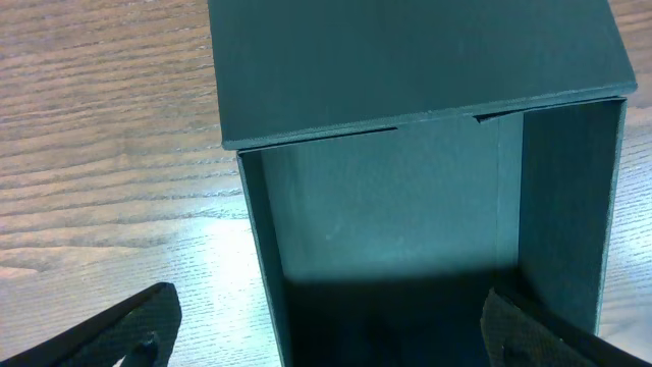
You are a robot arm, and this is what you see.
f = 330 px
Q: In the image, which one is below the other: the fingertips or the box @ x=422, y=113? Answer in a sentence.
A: The fingertips appear below the box @ x=422, y=113 in the image.
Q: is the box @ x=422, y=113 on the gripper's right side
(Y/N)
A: Y
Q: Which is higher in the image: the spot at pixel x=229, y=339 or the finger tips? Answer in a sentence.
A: In the image, the finger tips appear higher than the spot at pixel x=229, y=339.
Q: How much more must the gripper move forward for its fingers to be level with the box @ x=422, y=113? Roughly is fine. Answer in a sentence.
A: Measured along the approach axis, the fingertips are short of the box @ x=422, y=113 by 8 centimeters.
